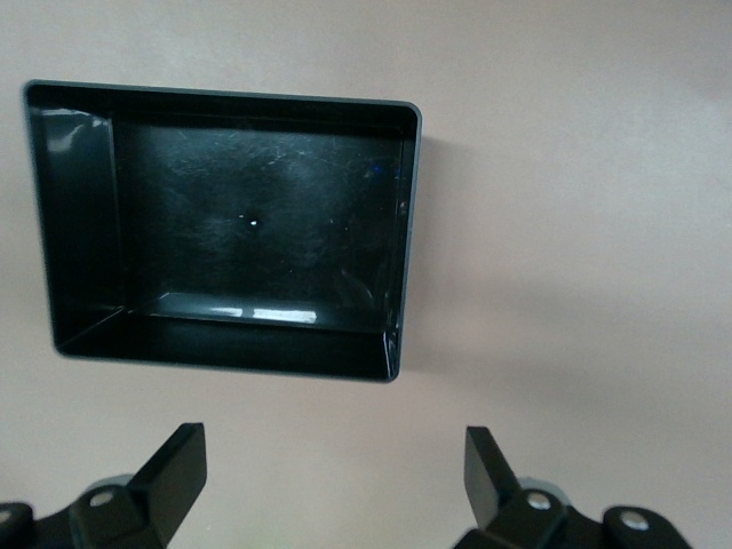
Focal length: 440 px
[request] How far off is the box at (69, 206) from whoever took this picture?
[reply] About 41.2 centimeters
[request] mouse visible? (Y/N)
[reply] N
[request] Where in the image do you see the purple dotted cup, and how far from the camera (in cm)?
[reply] Not visible
